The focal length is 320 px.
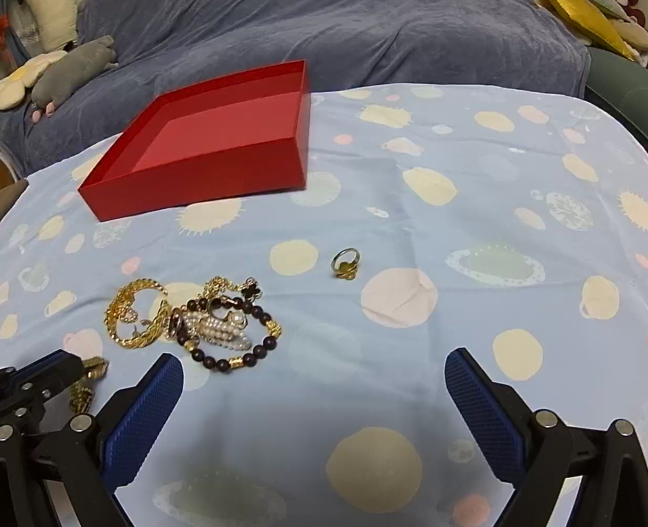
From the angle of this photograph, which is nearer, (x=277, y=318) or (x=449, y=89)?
(x=277, y=318)

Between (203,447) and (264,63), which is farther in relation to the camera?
(264,63)

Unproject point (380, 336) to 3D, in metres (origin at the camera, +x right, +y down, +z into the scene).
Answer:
(0.033, 0.042, 0.182)

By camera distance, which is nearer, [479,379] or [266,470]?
[479,379]

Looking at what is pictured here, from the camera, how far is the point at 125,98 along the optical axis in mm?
760

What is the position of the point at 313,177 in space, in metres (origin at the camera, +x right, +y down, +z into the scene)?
(-0.009, -0.078, 0.287)

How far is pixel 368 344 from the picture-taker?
0.180 m

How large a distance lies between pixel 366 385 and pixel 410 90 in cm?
40.1

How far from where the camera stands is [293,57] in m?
0.722

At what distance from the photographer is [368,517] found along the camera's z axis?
0.119 m

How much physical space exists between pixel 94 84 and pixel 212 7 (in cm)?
53.7

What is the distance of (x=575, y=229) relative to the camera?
212mm

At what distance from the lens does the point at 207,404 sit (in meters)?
0.165

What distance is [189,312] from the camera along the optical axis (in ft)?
0.653

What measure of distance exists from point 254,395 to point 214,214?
0.165 metres

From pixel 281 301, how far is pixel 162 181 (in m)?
0.164

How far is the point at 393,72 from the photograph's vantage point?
0.738 metres

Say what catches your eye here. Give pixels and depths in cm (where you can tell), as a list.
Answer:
- small ring (345, 264)
- empty red box (212, 138): 36.5 cm
- bracelet (88, 379)
